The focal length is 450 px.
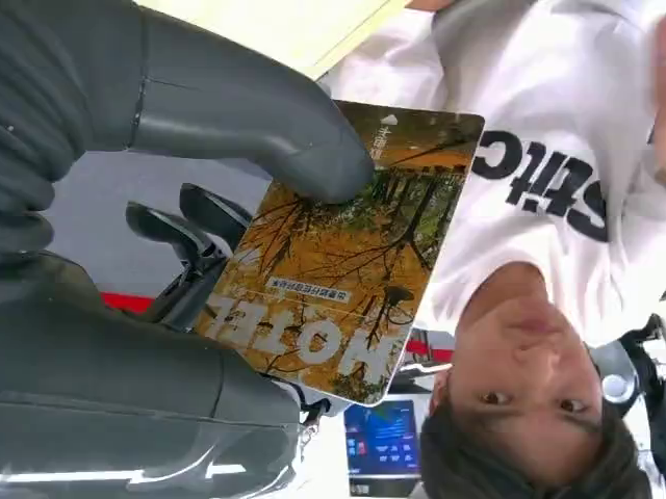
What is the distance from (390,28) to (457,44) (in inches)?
2.95

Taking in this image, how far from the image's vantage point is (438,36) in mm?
477

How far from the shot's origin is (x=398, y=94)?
47.2cm

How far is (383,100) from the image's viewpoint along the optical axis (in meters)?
0.474

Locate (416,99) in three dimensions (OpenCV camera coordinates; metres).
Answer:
(0.090, -0.161, 0.478)

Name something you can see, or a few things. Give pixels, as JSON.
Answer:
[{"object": "hotel key card", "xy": [344, 251]}]

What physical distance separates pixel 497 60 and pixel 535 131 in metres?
0.086

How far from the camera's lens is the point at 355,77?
46.3 cm

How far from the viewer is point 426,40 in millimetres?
470

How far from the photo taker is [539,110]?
474mm

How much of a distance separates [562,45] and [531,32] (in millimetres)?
42

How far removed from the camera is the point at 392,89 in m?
0.470

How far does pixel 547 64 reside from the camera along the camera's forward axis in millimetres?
464

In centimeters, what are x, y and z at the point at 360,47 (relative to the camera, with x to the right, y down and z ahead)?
(2.8, -20.5, 45.5)
